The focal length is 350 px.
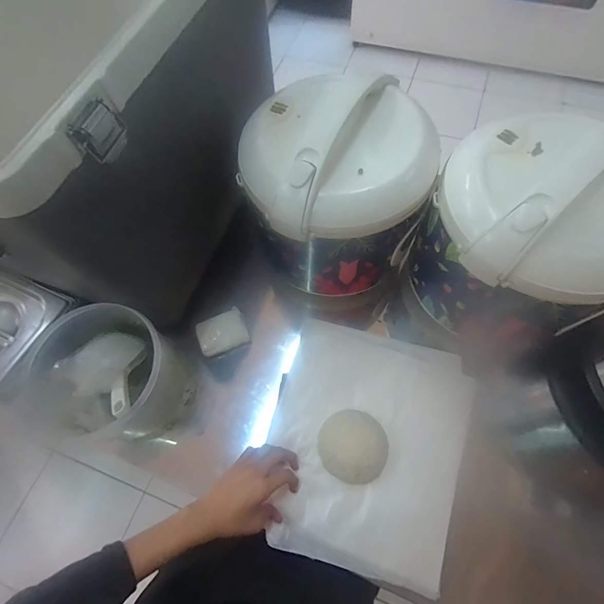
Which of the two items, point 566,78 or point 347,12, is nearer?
point 566,78

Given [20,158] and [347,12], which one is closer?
[20,158]

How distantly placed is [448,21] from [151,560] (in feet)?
8.22

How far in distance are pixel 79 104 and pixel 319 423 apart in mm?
447

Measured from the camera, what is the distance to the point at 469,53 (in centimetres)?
194.4

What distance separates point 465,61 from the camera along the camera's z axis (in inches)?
79.69

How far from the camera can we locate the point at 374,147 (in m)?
0.41

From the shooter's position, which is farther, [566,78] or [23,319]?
[566,78]

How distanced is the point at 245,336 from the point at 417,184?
0.33 m

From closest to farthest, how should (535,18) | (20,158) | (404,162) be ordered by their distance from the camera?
(20,158), (404,162), (535,18)

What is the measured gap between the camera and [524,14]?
1.73m

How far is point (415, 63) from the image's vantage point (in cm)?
205.3

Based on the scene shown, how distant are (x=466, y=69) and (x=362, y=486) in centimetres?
235.3

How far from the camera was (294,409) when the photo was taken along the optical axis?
50.9 cm

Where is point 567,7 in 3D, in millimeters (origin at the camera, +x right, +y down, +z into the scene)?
(1268, -1402, 1678)

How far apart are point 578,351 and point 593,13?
209.8cm

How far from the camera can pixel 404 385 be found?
1.691ft

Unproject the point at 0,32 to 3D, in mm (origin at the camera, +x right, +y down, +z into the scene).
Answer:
(-437, -390, 510)

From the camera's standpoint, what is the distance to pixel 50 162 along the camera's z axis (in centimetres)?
27.8

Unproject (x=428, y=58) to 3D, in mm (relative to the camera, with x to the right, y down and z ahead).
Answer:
(750, -1449, 2093)

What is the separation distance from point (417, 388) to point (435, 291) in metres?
0.14

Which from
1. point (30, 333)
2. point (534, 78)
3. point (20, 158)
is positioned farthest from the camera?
point (534, 78)

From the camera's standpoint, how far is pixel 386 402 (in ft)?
1.67
